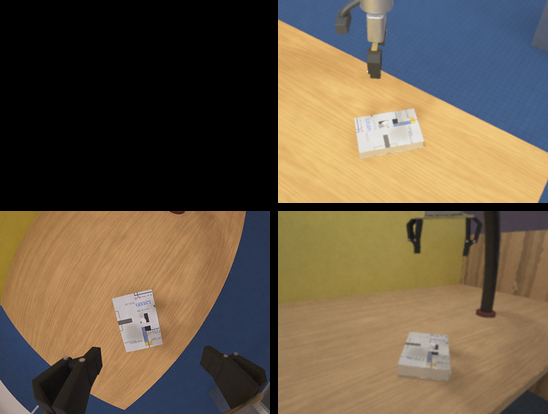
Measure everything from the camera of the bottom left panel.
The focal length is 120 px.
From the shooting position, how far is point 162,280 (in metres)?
0.365

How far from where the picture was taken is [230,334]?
106.8 cm

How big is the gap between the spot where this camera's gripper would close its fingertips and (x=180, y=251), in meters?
0.381

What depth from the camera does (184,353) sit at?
1.103 meters

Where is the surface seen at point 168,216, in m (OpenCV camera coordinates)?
(0.128, -0.369, 0.330)

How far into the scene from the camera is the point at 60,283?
0.372 meters

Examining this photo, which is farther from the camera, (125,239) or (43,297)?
(43,297)

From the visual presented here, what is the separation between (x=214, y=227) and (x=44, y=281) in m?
0.759

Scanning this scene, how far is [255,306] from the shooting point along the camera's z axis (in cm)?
101.1

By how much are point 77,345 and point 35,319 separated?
0.250m

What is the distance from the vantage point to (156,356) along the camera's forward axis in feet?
1.314

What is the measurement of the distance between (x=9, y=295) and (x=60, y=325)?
1.485ft

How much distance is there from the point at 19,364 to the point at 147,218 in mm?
2694

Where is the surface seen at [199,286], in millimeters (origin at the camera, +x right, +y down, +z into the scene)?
(229, -92, 364)

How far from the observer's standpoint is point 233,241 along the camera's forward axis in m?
0.328

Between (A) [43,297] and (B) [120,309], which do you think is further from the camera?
(A) [43,297]

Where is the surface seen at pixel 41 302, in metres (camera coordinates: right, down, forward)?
(-0.398, -0.042, 0.383)

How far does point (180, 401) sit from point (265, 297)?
6.785 ft

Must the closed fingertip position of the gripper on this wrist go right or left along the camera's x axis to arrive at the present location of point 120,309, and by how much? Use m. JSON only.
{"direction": "left", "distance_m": 0.063}

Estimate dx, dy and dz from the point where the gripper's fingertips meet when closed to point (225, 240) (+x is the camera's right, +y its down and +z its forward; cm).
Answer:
(38.1, -36.4, 22.3)

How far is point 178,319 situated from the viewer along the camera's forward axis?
381mm

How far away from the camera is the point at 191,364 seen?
112.1 centimetres

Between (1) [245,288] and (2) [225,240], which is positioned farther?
(1) [245,288]

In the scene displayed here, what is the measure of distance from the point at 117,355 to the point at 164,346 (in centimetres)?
17.3
